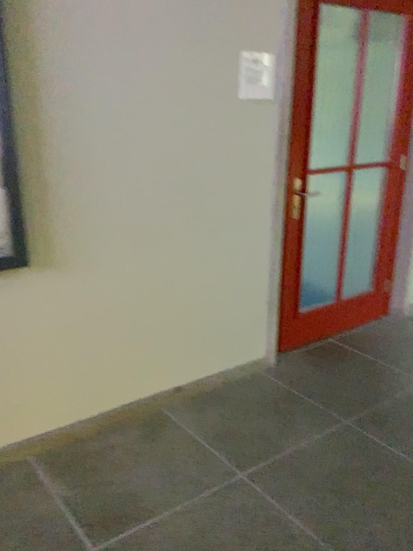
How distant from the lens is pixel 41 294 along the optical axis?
2.25 meters

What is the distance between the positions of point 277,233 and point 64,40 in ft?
5.15

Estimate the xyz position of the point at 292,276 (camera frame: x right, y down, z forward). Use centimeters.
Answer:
(52, 1, 327)

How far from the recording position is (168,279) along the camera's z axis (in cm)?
264

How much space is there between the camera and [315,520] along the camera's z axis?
200cm

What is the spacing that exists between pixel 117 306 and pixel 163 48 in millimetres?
1152

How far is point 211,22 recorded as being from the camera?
241cm

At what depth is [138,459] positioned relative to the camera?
2.33 metres

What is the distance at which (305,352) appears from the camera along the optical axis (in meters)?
3.34

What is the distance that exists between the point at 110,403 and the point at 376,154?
2.54 metres

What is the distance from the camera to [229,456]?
236 cm

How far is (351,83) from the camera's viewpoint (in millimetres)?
3749

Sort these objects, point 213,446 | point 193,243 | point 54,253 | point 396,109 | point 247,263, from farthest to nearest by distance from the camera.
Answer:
1. point 396,109
2. point 247,263
3. point 193,243
4. point 213,446
5. point 54,253

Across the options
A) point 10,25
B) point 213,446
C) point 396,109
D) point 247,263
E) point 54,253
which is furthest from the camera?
point 396,109

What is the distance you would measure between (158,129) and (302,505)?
1672 millimetres

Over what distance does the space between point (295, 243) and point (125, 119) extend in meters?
1.36

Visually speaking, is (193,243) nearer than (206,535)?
No

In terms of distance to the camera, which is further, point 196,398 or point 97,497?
point 196,398

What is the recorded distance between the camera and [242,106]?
2.64m

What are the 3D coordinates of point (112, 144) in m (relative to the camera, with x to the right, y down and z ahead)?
(-0.39, -0.55, 2.26)

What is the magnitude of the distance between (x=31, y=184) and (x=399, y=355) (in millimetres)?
2390

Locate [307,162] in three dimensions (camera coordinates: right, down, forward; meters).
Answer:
(0.76, -0.84, 4.02)
